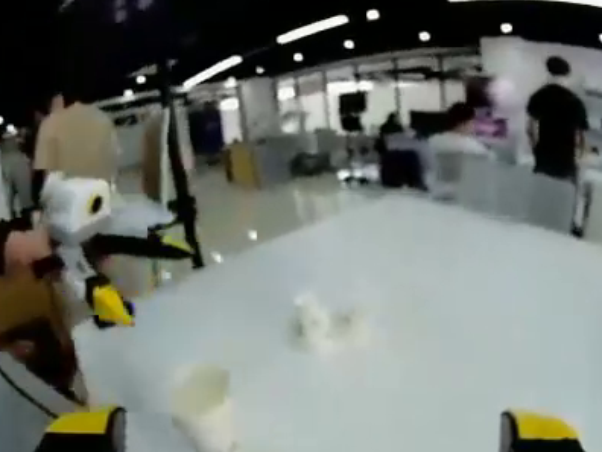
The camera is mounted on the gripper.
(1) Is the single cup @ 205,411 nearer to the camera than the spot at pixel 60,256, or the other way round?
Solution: The single cup @ 205,411.
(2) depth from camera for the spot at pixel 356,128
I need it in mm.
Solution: 5000 mm.
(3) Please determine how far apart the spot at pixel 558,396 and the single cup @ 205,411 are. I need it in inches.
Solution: 17.4 in.
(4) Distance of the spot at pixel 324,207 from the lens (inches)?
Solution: 164.7 in.
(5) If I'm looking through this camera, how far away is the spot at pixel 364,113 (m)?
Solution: 4.699 m.
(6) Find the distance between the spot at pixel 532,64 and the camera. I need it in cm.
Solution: 343.5 cm.
